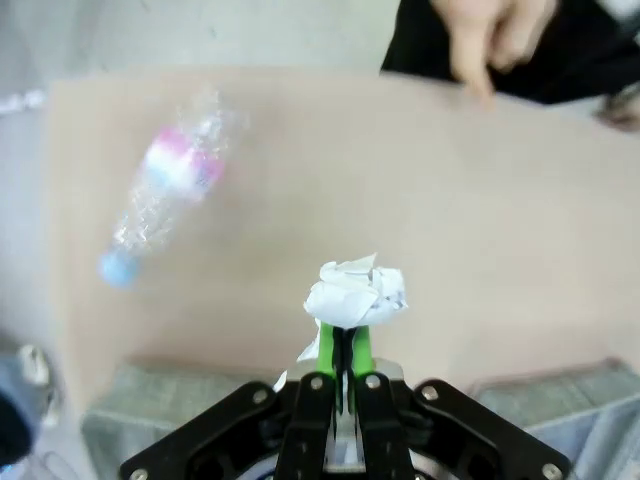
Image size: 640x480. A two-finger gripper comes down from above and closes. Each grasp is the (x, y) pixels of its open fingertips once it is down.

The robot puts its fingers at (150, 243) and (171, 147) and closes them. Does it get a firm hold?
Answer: No

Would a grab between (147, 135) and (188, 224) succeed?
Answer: Yes

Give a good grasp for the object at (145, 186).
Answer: [[142, 169], [188, 215]]

